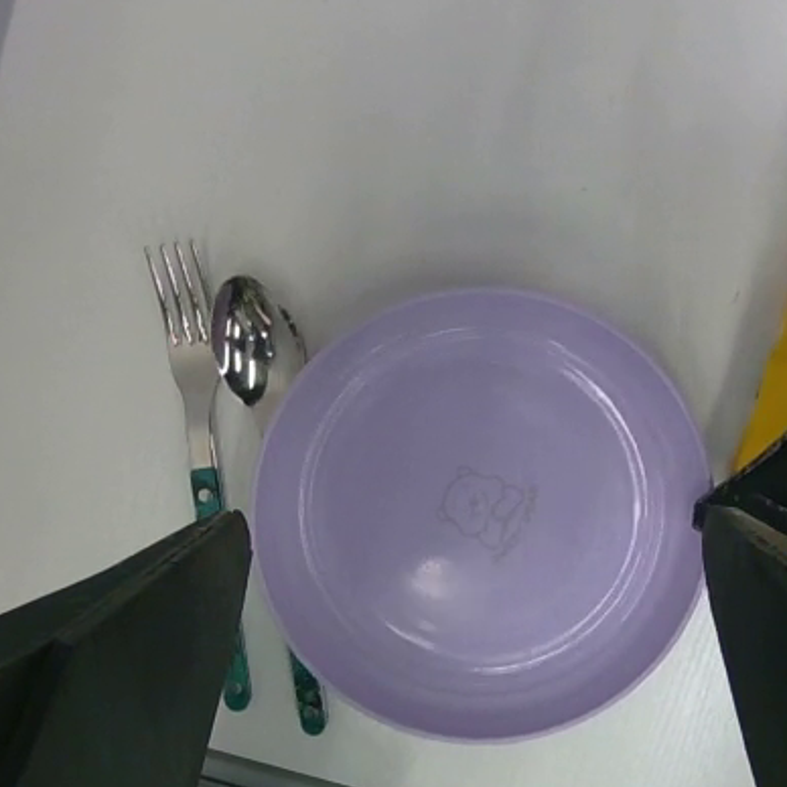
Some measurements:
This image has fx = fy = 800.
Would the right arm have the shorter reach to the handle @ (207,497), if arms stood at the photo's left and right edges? no
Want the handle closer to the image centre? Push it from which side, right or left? left
